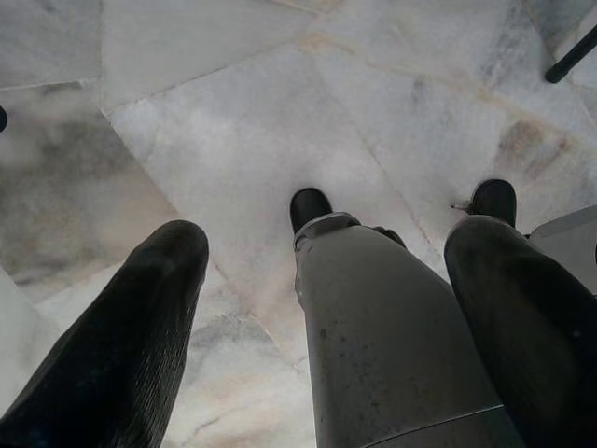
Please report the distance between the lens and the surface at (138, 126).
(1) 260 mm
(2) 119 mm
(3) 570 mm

3

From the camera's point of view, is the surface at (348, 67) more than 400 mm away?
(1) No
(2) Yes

2

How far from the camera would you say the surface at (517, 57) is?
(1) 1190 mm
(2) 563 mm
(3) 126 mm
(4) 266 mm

2

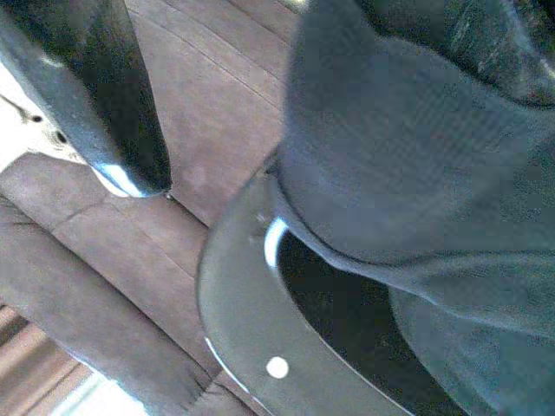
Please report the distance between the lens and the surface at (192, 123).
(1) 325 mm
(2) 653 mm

2

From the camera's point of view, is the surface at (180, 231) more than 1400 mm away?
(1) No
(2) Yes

1

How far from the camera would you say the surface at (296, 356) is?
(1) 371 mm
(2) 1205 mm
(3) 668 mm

1

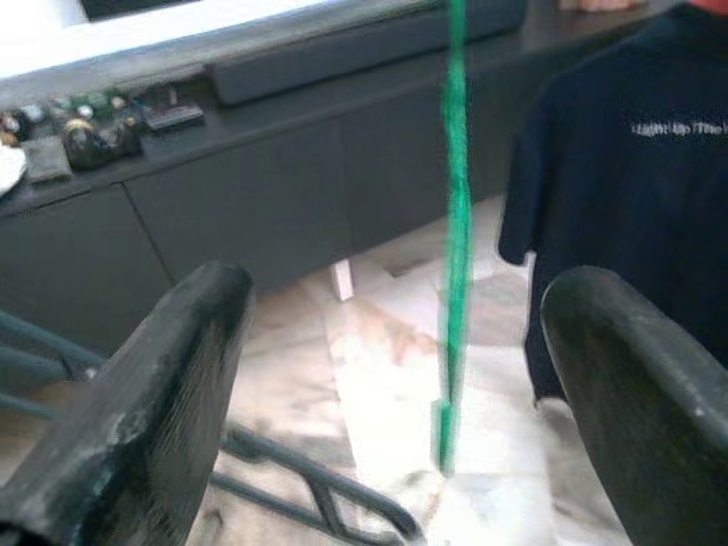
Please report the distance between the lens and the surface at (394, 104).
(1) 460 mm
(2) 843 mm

2

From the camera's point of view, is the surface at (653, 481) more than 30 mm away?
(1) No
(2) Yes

2

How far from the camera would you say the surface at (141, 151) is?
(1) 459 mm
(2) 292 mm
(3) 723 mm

3

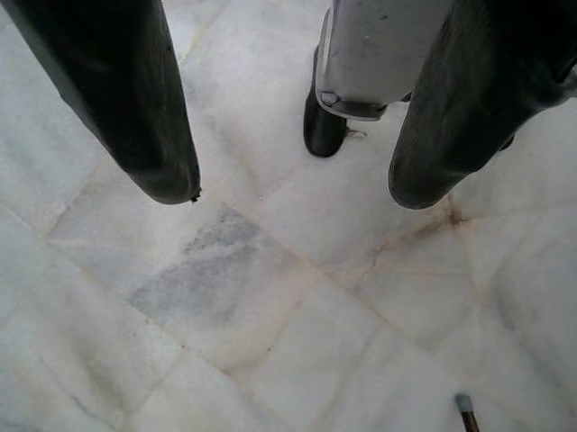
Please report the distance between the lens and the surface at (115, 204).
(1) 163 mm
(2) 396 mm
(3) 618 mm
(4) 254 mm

3

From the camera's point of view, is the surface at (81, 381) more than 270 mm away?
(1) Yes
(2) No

1

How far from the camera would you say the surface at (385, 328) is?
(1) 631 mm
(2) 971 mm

1

